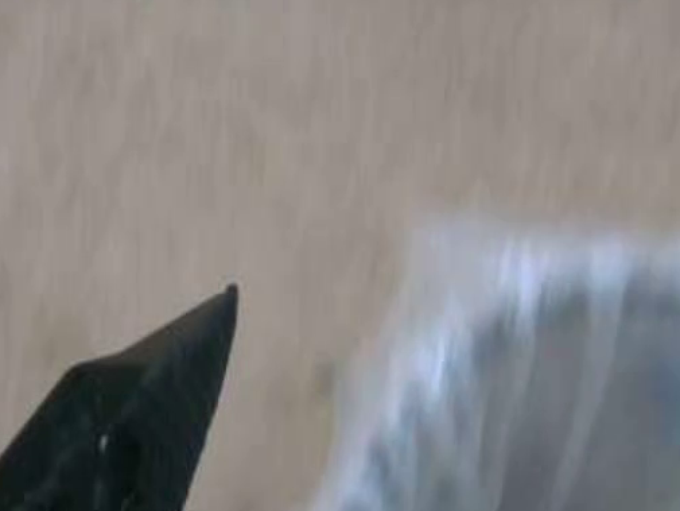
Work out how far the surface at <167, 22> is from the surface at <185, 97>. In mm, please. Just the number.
75
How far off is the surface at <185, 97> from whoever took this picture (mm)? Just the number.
630
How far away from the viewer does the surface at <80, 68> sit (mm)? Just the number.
651
